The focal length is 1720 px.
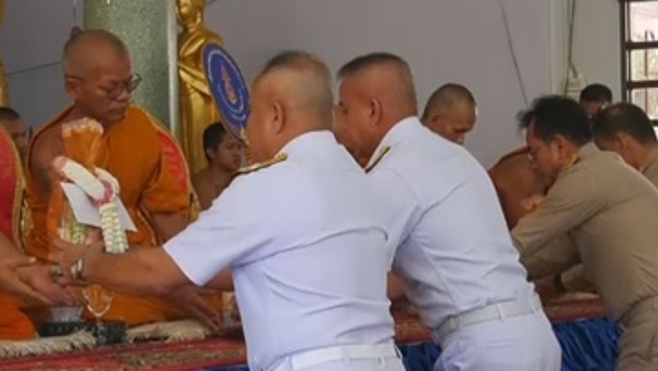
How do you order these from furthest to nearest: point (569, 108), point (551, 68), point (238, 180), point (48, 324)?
point (551, 68), point (569, 108), point (48, 324), point (238, 180)

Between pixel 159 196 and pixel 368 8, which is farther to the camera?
pixel 368 8

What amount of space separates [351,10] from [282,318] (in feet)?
24.1

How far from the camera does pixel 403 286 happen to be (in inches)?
182

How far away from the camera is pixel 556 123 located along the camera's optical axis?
17.5ft

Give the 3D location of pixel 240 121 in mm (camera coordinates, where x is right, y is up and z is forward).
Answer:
(-503, 363, 9757)

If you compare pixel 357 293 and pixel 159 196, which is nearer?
pixel 357 293

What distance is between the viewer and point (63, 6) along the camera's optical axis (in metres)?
11.6

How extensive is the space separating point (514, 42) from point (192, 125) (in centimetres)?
208

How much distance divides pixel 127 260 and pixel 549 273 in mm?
2148

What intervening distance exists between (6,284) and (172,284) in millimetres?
775

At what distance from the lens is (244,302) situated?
3.59 meters

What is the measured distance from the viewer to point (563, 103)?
17.7 ft

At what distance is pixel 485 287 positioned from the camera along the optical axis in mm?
4330

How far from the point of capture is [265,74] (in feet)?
12.2

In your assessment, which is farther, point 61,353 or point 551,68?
point 551,68

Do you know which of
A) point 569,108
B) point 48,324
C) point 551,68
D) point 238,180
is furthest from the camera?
point 551,68

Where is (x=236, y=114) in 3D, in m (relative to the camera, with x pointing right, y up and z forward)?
(-0.52, 0.40, 9.73)

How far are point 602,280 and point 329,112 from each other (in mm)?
1812

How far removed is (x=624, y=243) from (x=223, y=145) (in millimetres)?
3844

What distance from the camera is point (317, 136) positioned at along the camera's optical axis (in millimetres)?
3641

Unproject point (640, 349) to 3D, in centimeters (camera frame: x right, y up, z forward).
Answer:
(94, -49, 517)

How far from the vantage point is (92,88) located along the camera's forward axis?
17.3 feet
